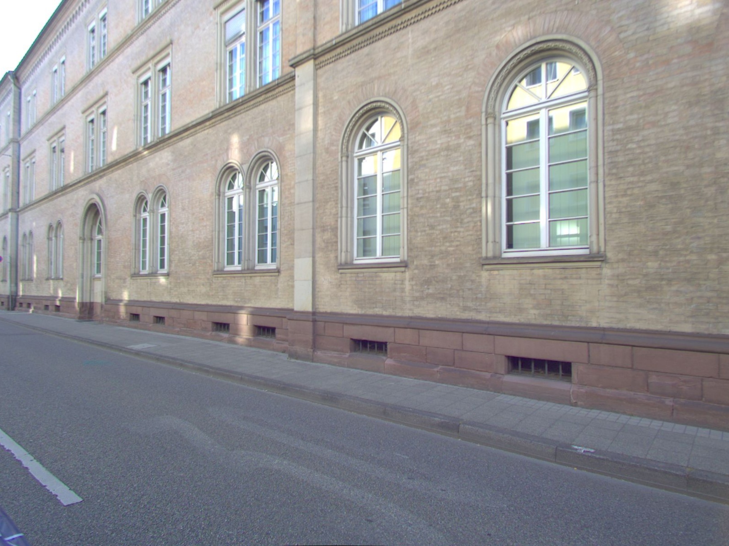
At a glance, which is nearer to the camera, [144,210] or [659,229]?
[659,229]

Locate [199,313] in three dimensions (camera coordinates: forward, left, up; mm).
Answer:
(12038, 4446, -1070)

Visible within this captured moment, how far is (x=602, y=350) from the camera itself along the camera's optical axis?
5518 millimetres

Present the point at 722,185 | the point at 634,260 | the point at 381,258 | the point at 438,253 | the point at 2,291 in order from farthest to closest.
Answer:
the point at 2,291 → the point at 381,258 → the point at 438,253 → the point at 634,260 → the point at 722,185

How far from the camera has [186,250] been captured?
1278 centimetres

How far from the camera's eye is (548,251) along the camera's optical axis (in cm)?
621

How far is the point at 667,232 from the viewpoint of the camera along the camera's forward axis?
521cm

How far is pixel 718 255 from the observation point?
4.93 metres

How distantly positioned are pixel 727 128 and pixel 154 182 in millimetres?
14110

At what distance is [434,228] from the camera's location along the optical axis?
7108 mm

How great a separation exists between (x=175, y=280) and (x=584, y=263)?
11176mm

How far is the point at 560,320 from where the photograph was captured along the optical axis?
19.4 ft

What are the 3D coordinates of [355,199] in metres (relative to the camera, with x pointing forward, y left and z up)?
(8.47, 0.17, 1.34)

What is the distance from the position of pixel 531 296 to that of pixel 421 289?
1708mm

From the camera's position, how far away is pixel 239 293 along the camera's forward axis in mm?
11033

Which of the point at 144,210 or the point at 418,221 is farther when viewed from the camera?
the point at 144,210

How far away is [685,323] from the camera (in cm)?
509

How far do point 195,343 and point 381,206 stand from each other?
254 inches

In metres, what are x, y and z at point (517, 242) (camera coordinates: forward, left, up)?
(6.96, -2.28, 0.45)

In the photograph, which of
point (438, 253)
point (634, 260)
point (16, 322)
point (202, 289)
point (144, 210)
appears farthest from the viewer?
point (16, 322)

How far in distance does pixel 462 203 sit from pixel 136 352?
319 inches

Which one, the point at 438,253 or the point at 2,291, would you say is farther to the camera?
the point at 2,291

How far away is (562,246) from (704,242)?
4.87ft
